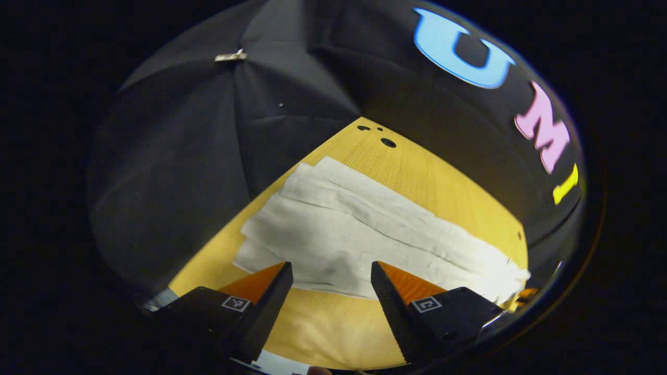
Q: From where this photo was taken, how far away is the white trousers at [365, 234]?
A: 24.0 centimeters.
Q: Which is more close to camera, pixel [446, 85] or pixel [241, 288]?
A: Pixel [241, 288].
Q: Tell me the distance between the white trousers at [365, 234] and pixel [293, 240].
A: 10.6 centimeters.
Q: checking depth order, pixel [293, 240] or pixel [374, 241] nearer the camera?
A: Pixel [293, 240].
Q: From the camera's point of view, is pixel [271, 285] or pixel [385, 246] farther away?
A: Pixel [385, 246].
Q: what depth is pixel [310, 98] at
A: 54.1 centimeters.
